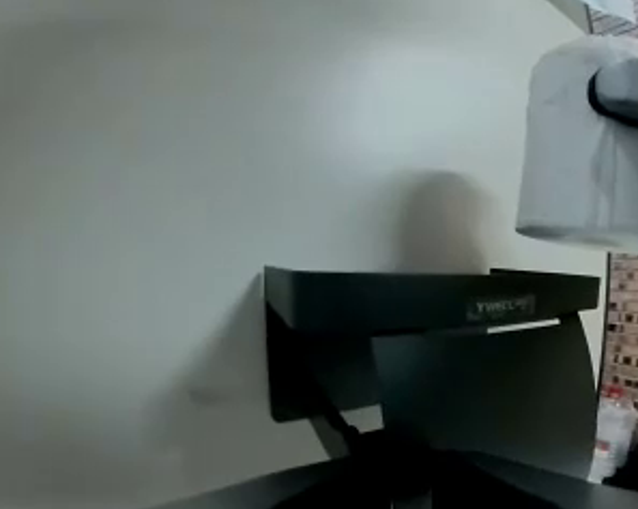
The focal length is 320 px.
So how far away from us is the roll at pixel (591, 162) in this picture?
About 0.115 m
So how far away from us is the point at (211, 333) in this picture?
About 0.181 m
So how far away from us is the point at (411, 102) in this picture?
About 0.229 m
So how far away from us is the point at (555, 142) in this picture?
About 0.132 m
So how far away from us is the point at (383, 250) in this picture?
About 0.213 m
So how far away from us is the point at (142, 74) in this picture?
About 0.183 m
